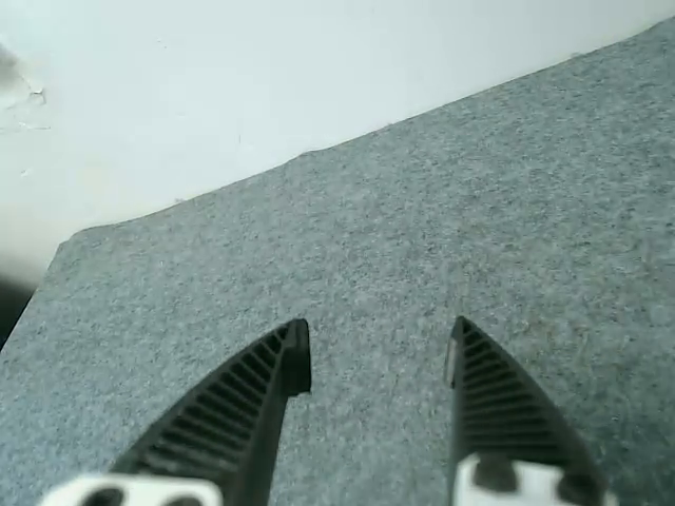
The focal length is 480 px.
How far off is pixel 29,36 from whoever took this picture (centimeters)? around 48.0 centimeters
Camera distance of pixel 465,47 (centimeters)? around 51.1 centimeters
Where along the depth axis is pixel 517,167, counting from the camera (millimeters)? around 439 millimeters
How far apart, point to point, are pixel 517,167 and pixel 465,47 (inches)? around 6.3 inches
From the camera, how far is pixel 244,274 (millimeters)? around 467 millimeters
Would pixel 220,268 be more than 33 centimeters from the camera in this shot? yes
